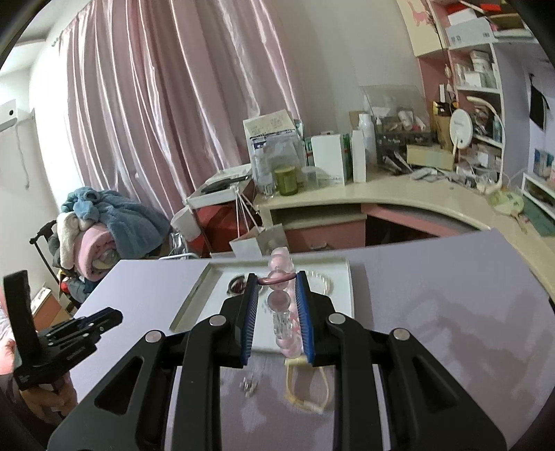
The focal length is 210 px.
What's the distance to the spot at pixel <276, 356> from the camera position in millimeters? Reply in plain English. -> In camera coordinates, the spot at pixel <276, 356> has a depth of 265mm.
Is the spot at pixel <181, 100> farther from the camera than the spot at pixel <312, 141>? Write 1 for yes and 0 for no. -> 1
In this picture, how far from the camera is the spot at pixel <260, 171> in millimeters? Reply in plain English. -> The z-distance from the camera to the spot at pixel <260, 171> is 743mm.
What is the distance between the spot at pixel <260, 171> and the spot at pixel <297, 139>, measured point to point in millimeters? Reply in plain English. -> The distance from the spot at pixel <260, 171> to the spot at pixel <297, 139> is 185mm.
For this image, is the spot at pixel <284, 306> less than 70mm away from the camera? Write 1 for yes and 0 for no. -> 0
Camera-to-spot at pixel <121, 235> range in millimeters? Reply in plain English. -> The spot at pixel <121, 235> lies at roughly 869mm from the camera.
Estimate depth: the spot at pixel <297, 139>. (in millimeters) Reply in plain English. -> The camera sees the spot at pixel <297, 139> at a depth of 744mm.
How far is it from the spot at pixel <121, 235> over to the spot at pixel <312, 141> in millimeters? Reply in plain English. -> From the spot at pixel <121, 235> to the spot at pixel <312, 141> it is 987mm.
